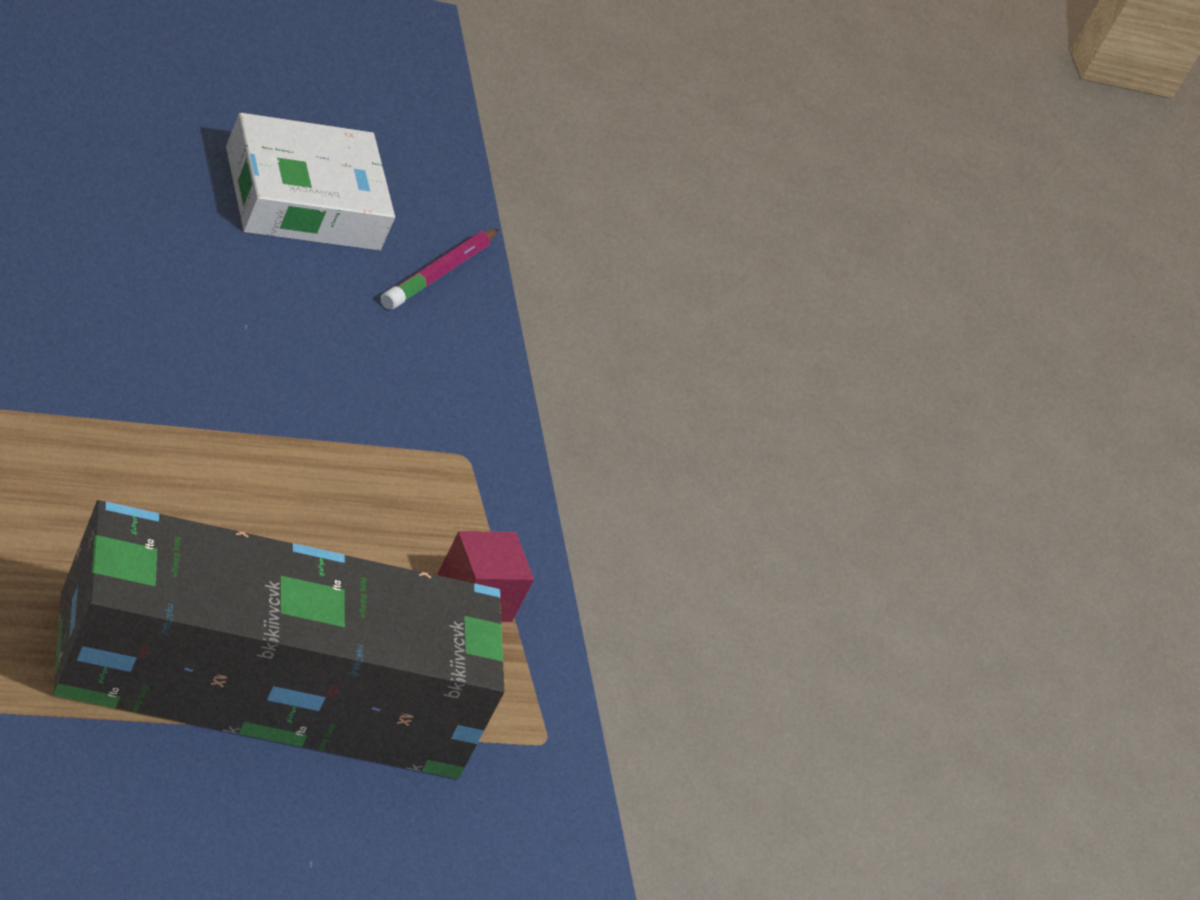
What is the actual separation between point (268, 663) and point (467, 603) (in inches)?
4.40

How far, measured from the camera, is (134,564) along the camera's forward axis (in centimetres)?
164.2

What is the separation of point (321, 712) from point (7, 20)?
548 millimetres

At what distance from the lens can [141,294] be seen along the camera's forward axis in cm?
188.6

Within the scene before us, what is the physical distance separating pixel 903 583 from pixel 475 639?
1.423 metres

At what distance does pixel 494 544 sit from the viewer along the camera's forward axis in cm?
179.7

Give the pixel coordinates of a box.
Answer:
(309, 182)

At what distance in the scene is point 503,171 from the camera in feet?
10.785

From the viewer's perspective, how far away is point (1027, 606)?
10.219ft

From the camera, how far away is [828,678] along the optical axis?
2949mm

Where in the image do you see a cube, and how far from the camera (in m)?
[491,566], 1.784 m

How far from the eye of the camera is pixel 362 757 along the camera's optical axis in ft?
5.579

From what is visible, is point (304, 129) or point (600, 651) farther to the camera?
point (600, 651)

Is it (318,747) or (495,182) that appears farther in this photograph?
(495,182)

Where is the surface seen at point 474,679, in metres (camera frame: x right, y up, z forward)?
(-0.061, -0.111, 1.671)

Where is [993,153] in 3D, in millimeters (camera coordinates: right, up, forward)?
(413, 311, 3622)

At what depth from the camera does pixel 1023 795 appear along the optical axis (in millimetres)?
2935

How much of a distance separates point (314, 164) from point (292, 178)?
0.022m

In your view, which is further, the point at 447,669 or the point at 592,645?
the point at 592,645
